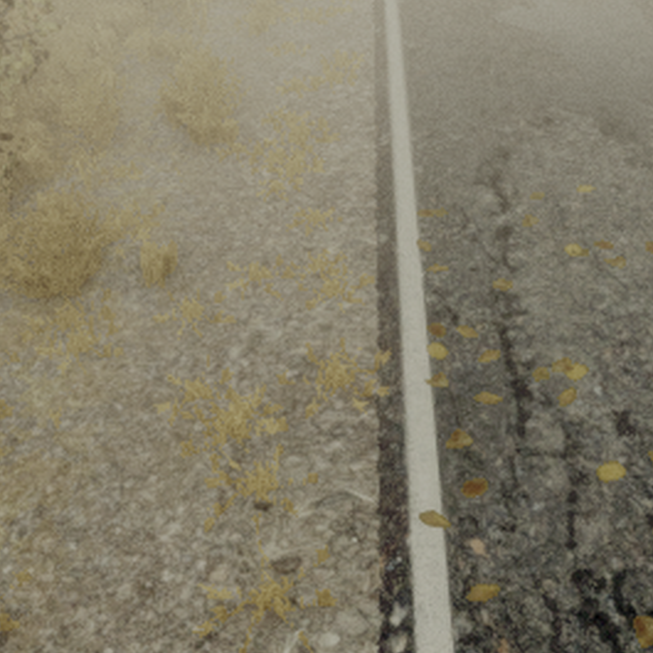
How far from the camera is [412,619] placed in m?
3.80

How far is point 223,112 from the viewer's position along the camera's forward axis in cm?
812

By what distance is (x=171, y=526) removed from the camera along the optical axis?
14.6 ft

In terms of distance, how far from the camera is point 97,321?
5.82m

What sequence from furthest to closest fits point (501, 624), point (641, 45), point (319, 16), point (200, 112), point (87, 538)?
point (319, 16)
point (641, 45)
point (200, 112)
point (87, 538)
point (501, 624)

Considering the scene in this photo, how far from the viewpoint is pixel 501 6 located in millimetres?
10163

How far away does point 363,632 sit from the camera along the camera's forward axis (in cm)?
387

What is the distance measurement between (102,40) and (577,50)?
6.06 m

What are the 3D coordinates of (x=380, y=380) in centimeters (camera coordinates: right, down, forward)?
(35, 32, 509)

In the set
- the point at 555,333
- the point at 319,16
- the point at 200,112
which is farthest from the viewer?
the point at 319,16

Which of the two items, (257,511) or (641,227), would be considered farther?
(641,227)

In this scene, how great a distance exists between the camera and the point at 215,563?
425cm

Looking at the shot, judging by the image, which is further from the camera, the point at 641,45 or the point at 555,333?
the point at 641,45

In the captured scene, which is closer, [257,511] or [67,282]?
[257,511]

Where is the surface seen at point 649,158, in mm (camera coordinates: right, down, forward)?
(2842, -1492, 6703)

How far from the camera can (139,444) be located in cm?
489

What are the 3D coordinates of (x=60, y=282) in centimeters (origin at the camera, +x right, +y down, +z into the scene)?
(-194, -36, 584)

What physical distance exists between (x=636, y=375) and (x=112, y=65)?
24.4ft

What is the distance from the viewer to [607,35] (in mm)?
9029

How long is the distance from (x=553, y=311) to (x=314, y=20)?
705cm

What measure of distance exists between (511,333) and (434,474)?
1.24 m

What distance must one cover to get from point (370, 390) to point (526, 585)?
1.54 meters

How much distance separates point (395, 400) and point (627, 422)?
1335 mm
